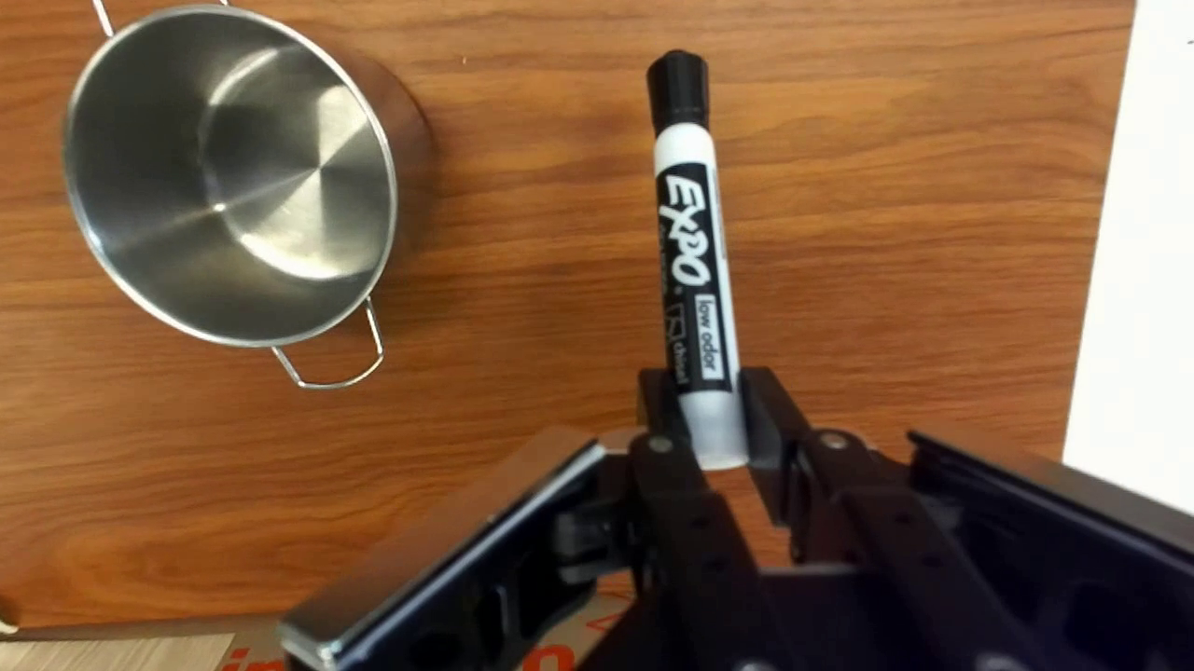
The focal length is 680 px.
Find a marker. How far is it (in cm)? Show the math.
Pixel: (698, 306)
Opposite edges: (661, 263), (725, 256)
Span in pixels = √((725 - 661)² + (263 - 256)²) = 64 px
Real span ≈ 1.6 cm
Distance = focal length × real span / span in pixels = 680 × 1.6 / 64 = 17.0 cm
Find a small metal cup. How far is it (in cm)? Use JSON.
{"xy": [242, 152], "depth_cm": 25.6}
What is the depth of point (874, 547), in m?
0.09
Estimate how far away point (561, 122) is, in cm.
25.4
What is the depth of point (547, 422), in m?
0.30
